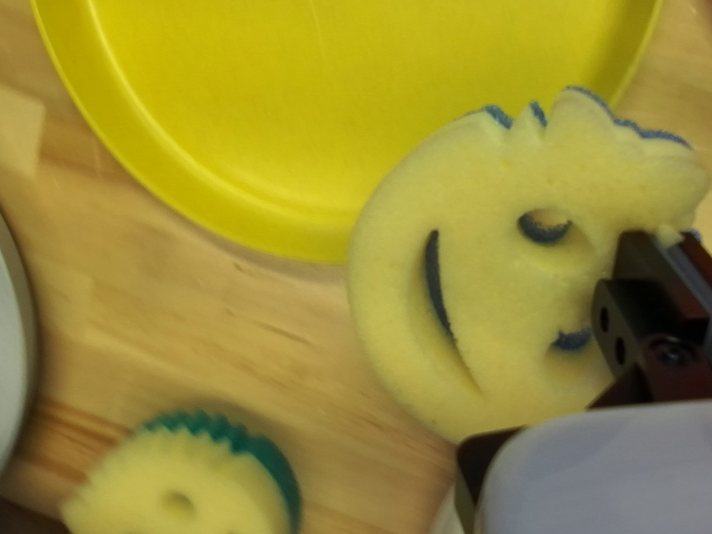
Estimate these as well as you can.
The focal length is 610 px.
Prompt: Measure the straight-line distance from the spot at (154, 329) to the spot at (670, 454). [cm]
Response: 27.6

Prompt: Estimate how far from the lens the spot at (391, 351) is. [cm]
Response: 17.2

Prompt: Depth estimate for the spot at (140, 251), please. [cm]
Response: 30.1

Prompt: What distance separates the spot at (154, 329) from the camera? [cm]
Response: 30.8

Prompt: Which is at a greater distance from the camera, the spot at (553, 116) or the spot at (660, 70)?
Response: spot at (660, 70)

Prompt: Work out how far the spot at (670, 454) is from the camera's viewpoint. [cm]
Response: 6.8

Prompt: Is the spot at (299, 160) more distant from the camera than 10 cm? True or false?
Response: true

